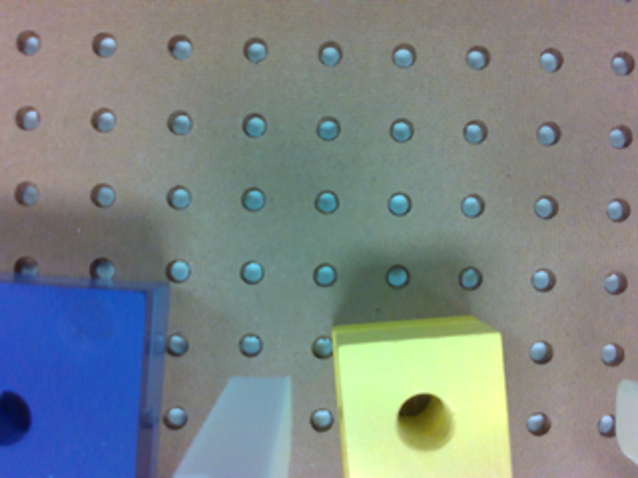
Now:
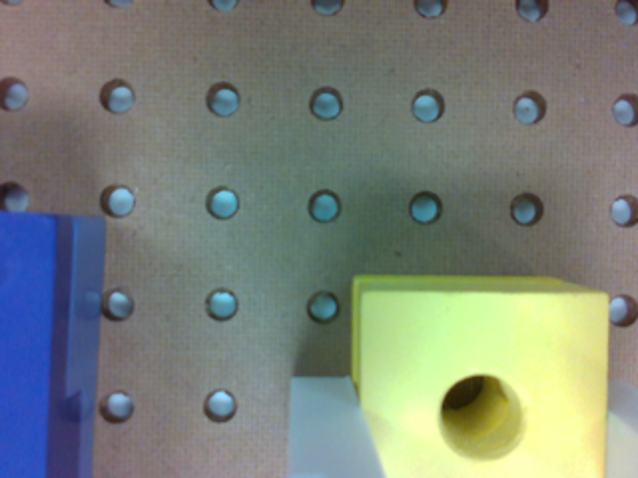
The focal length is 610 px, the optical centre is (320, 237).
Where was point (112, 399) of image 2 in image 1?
[171, 412]
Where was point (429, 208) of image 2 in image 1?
[401, 275]
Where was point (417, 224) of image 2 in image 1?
[392, 288]
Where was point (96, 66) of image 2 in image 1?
[164, 176]
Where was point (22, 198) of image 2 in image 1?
[110, 268]
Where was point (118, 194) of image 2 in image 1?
[178, 265]
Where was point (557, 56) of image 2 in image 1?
[493, 169]
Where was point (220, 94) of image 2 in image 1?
[251, 194]
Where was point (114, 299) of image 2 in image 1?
[174, 340]
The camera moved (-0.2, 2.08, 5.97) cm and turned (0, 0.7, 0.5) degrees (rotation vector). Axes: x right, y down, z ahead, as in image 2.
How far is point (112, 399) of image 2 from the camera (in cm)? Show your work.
In image 1: (171, 412)
Lens distortion: small
With the camera's turn undone = (171, 412) rotated by (0, -0.7, -0.5) degrees = (165, 414)
Parallax in x = 165 - 112 = 53 px
Pixels from centre = 165 - 320 = -155 px
Depth = (focal length × move right - pixels from centre × move ahead) / parallax = (610 × (-0.2) - (-155) × 5.97) / 53 = (-122 - (-925.35)) / 53 = 803.35 / 53 = 15.2 cm
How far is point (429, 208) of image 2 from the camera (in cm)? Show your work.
In image 1: (401, 275)
Lens distortion: small
With the camera's turn undone = (401, 275) rotated by (0, -0.7, -0.5) degrees = (394, 274)
Parallax in y = 274 - 208 = 66 px
Pixels from centre = 274 - 237 = 37 px
Depth = (focal length × move down - pixels from centre × move ahead) / parallax = (610 × 2.08 - 37 × 5.97) / 66 = (1268.8 - 220.89) / 66 = 1047.91 / 66 = 15.9 cm
